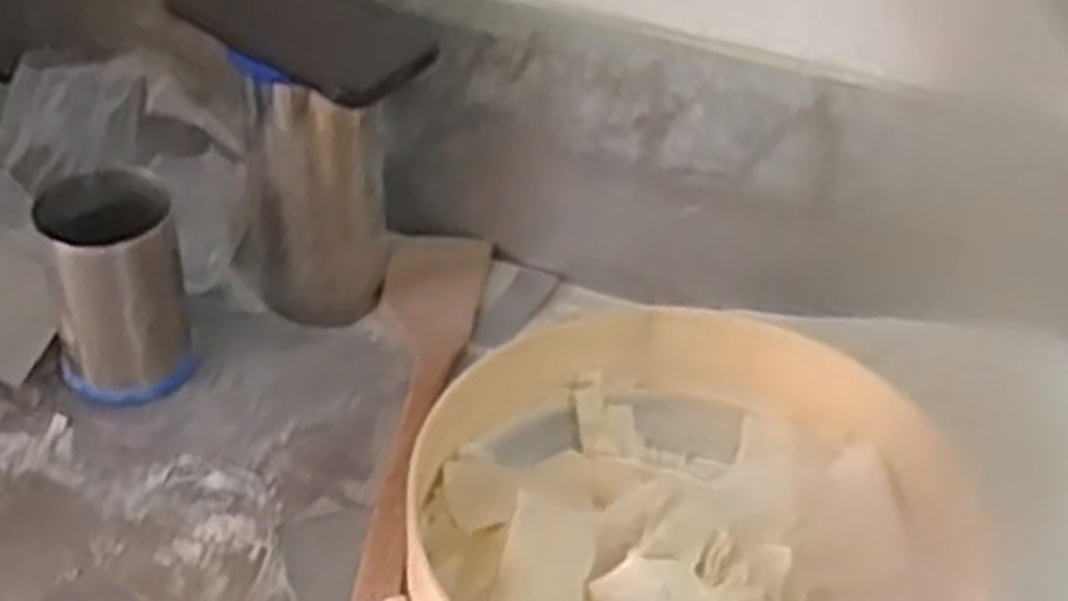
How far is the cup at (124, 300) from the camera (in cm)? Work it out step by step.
Endpoints: (94, 170), (138, 404)
Actual span ~ 14.8 cm
Apparent span = sqrt((138 - 94)**2 + (404 - 170)**2) = 238 px
Focal length ~ 1250 px
Distance = focal length * actual span / apparent span = 1250 * 14.8 / 238 = 77.7 cm
